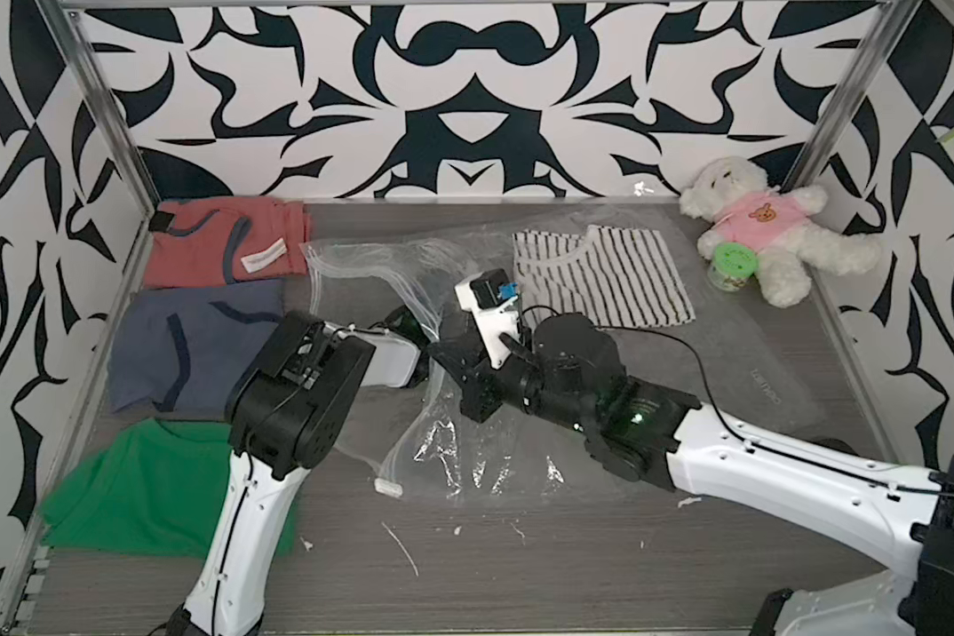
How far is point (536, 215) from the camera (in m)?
1.204
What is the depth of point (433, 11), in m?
0.988
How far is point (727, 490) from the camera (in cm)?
53.5
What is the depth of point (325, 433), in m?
0.604
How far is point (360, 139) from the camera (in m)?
1.158
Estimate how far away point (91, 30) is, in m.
0.994
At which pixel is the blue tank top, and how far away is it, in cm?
(176, 351), 99.8 cm
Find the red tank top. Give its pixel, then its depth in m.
(235, 240), 1.117 m
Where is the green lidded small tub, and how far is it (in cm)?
(731, 268), 107.6 cm
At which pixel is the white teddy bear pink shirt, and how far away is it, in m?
(783, 234), 1.077 m
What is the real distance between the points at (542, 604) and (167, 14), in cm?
94.7
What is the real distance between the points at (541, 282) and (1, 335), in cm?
76.3
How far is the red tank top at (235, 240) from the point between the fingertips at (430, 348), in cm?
51.2
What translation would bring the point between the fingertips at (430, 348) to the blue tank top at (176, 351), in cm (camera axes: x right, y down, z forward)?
-38.1, 3.3, 24.9
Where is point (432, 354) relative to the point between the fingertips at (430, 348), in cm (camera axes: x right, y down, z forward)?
0.2, 0.6, -0.5
